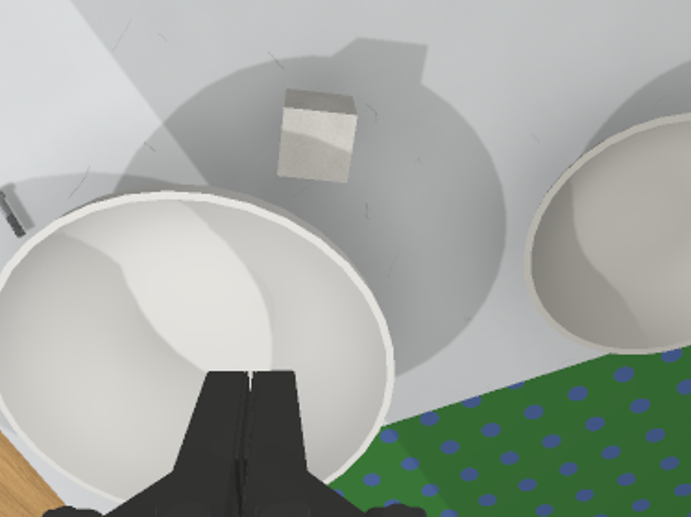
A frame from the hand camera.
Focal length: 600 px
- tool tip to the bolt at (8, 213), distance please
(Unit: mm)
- Close to 196 mm.
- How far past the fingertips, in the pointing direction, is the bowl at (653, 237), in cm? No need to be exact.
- 15 cm.
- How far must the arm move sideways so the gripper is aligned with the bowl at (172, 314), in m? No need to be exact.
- Best guess: 0.05 m to the left.
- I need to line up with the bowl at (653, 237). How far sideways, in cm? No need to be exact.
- Something like 16 cm to the right.
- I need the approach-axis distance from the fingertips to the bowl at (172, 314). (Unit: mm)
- Estimated 154 mm.
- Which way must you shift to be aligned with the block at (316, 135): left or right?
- Pretty sure it's right.
